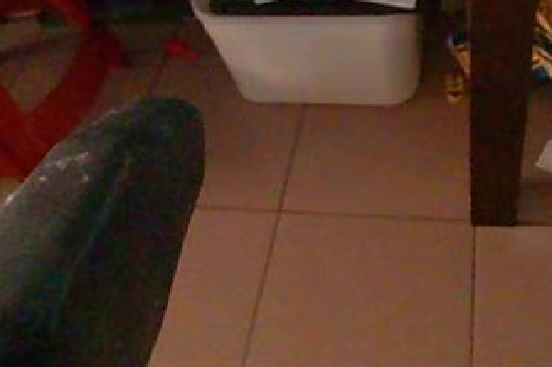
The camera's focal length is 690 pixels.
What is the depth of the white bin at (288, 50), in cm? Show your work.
Physical span ≈ 28.9 cm
Opposite edges: (212, 39), (420, 70)
Apparent span = √((420 - 212)² + (70 - 39)²) = 210 px
Depth = focal length · physical span / apparent span = 690 · 28.9 / 210 = 95.0 cm
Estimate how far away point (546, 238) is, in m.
0.858
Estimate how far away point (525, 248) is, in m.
0.854
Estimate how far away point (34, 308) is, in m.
0.058
